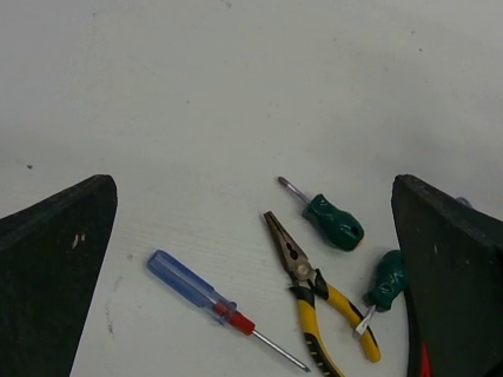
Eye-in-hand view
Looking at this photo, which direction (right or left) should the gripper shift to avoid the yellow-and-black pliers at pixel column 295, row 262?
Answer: left
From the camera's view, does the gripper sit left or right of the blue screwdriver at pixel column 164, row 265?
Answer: right
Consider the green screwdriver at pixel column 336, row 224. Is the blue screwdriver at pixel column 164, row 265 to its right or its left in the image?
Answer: left
